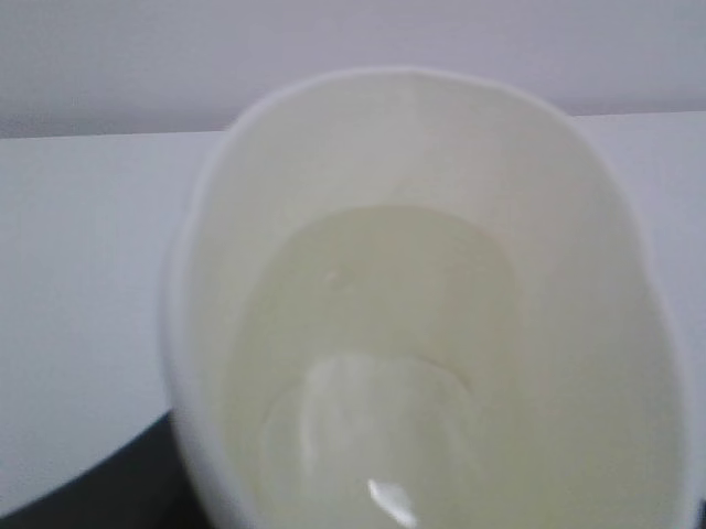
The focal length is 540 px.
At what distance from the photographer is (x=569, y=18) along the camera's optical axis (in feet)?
1.358

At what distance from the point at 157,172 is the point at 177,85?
0.083 metres

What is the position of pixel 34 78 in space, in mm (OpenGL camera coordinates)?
(-209, 110, -359)

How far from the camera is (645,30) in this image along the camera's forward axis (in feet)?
1.424

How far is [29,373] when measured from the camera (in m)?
0.214

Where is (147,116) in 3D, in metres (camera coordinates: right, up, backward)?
(-0.148, 0.094, -0.393)

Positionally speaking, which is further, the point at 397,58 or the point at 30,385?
the point at 397,58

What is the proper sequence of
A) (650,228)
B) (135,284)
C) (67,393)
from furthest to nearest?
1. (650,228)
2. (135,284)
3. (67,393)

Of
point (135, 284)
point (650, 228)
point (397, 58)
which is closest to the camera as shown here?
point (135, 284)

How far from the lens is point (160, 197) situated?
1.024 ft

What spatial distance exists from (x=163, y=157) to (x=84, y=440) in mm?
201

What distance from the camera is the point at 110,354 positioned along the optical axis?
22.4 cm

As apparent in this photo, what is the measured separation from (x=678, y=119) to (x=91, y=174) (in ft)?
1.479

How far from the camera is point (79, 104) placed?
376 mm

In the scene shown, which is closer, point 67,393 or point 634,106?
point 67,393

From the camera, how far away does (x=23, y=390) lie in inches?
8.16

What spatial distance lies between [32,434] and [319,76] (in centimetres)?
29.5

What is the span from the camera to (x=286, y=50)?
0.383 metres

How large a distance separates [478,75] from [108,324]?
32.7cm

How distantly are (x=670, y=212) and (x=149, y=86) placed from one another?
1.156 ft

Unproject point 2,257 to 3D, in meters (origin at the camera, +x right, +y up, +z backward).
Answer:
(-0.169, -0.005, -0.264)

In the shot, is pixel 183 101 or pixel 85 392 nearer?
pixel 85 392

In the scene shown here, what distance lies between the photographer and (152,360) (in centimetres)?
22.1
